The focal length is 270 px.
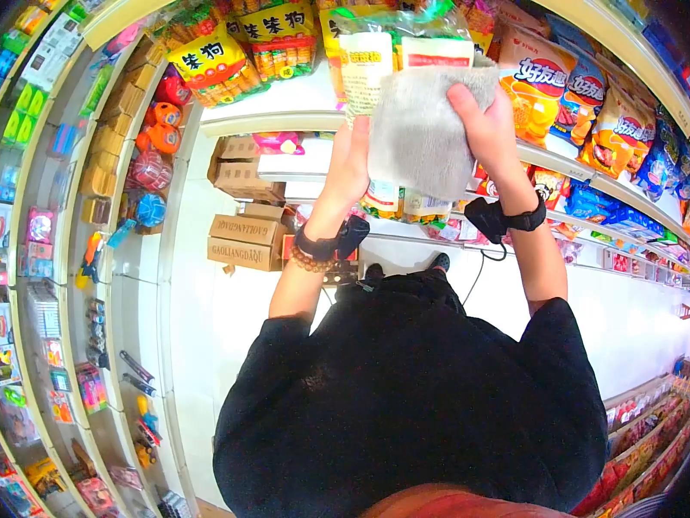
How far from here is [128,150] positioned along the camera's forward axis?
1.105 meters

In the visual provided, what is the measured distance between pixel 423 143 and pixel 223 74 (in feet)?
1.227

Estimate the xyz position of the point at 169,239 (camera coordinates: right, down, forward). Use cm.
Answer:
(-123.5, -14.5, 158.2)

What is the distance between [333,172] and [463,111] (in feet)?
0.544

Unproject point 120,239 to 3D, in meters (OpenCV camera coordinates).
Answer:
(-1.254, -0.116, 1.093)

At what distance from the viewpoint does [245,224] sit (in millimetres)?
1272

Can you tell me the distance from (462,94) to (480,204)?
16.2 cm

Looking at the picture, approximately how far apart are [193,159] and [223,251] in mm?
936

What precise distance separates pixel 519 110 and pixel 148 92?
1.862 m

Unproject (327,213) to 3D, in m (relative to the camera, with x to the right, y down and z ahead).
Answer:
(-0.022, -0.055, 0.323)

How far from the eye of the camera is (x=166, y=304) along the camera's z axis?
156.8cm

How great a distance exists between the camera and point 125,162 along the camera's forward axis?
1.112 metres

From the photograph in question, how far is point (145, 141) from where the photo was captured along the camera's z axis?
1198mm

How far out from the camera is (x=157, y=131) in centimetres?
123.9

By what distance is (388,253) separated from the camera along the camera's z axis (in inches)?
60.30

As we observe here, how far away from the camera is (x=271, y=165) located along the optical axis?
800 millimetres

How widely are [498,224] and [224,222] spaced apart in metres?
1.285

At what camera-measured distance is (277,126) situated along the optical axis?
458 millimetres
